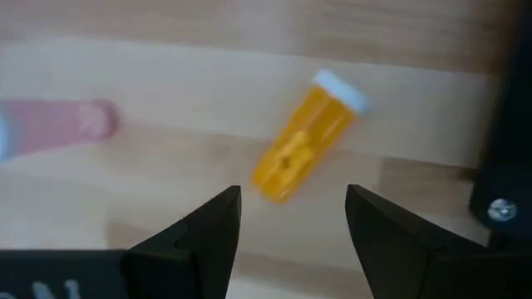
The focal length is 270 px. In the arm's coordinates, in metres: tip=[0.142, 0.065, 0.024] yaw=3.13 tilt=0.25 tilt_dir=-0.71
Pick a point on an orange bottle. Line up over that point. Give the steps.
Orange bottle: pixel (307, 136)
Where the gripper would land: (302, 175)
Offset right in the image ~ 0.002 m
Offset up in the image ~ 0.020 m
Image right, in the arm's axes = (cos(yaw), sin(yaw)) = (cos(3.13), sin(3.13)) = (-1.000, 0.012)
Image up, in the arm's axes = (-sin(yaw), cos(yaw)) = (-0.012, -1.000)
Move = offset right * image right + offset up * image up = 0.002 * (-1.000, 0.012) + 0.020 * (-0.012, -1.000) = (-0.002, -0.020) m
Goal = tip + move = (0.142, 0.065) + (-0.002, -0.020) = (0.140, 0.045) m
Distance to move = sqrt((-0.002)**2 + (-0.020)**2) = 0.02010 m
Already lined up (within 0.02 m)? 0.02010 >= 0.02, so no
